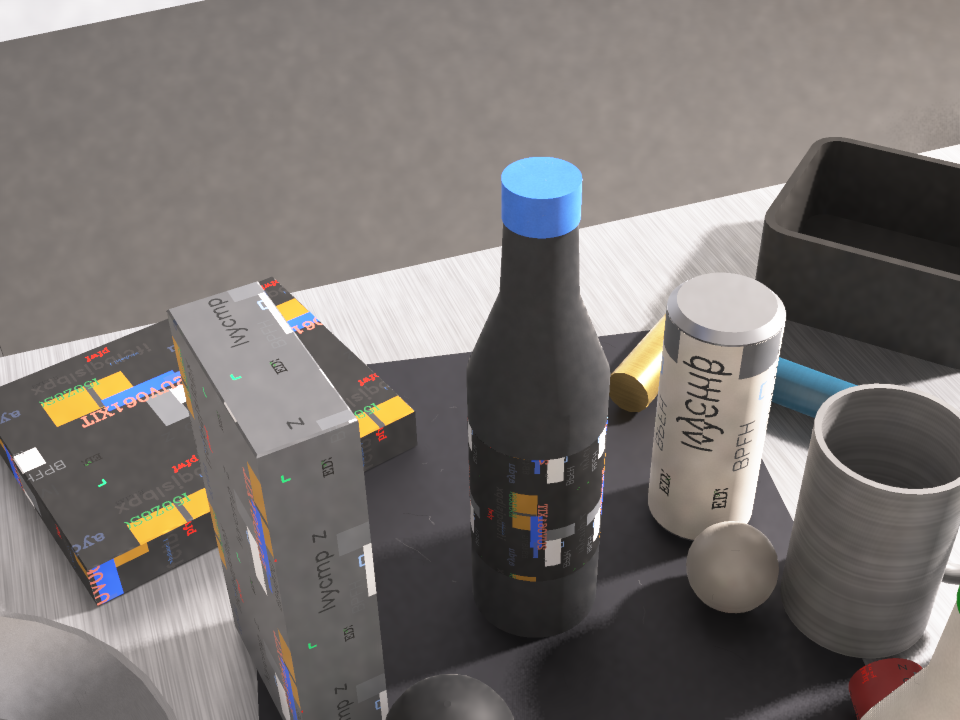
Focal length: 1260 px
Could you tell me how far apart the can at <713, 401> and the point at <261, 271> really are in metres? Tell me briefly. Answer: The distance is about 1.861m.
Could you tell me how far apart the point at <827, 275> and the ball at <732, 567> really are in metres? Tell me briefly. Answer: The distance is about 0.242m.
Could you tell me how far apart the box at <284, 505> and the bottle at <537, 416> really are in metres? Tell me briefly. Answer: The distance is about 0.117m.
